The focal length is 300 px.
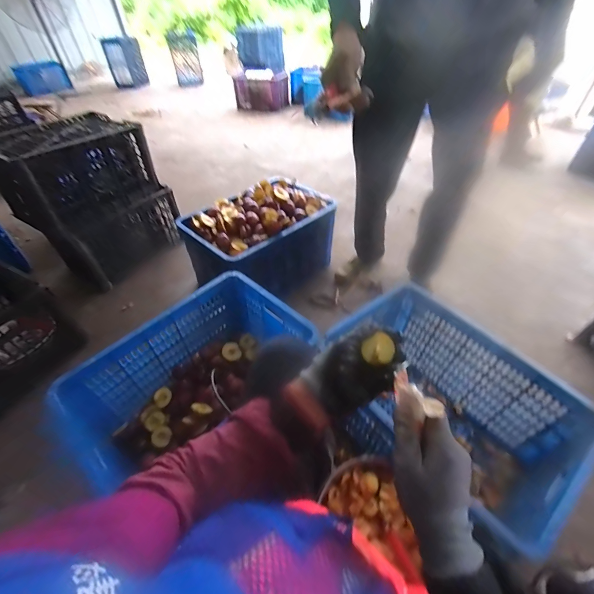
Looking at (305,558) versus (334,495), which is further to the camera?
(334,495)

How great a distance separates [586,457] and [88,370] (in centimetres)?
106.4

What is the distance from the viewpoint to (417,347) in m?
0.955

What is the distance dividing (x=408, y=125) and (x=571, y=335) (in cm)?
98.0

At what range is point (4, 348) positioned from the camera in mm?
919

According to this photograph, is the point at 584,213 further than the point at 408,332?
Yes

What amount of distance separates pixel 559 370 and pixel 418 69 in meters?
1.061

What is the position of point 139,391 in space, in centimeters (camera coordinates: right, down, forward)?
(-46.0, 27.6, 88.8)

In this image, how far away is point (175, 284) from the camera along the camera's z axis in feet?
4.190

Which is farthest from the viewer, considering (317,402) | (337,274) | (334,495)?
(337,274)

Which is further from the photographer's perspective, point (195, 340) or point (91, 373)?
point (195, 340)

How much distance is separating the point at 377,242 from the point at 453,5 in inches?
28.60

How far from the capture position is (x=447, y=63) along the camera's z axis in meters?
0.790

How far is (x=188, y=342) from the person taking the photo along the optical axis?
37.05 inches

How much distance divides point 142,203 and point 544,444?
170.1 cm

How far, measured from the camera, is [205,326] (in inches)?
37.92

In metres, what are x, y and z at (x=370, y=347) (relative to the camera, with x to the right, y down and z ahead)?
(0.092, 0.064, 0.381)

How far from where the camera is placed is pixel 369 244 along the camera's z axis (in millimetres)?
1284

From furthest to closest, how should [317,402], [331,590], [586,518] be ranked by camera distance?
[586,518], [317,402], [331,590]

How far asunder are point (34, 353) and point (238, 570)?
1.192 meters

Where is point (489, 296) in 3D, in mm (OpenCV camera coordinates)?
(910, -1, 1441)

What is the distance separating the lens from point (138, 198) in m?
1.400

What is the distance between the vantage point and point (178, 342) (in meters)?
0.902
